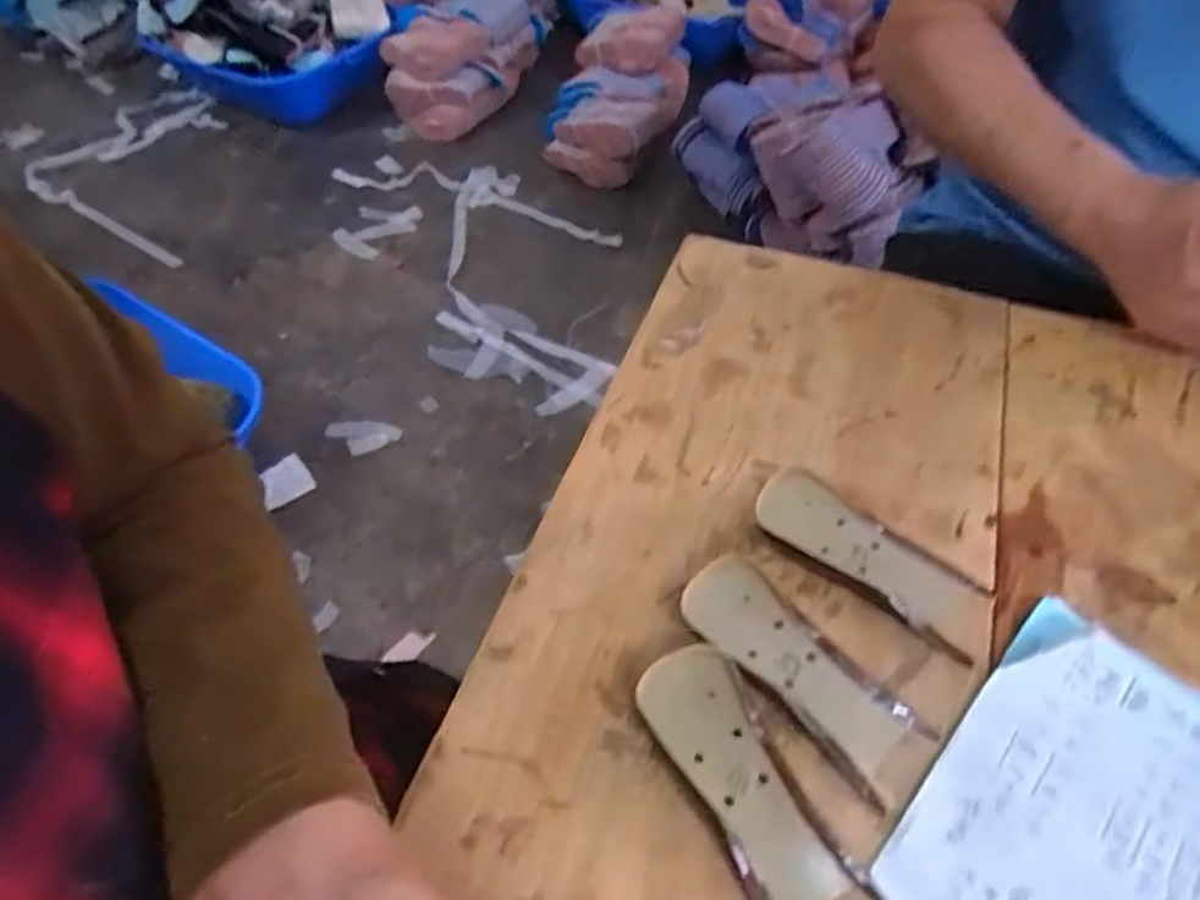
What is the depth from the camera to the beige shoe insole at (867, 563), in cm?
38.5
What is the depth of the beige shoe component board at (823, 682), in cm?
35.0
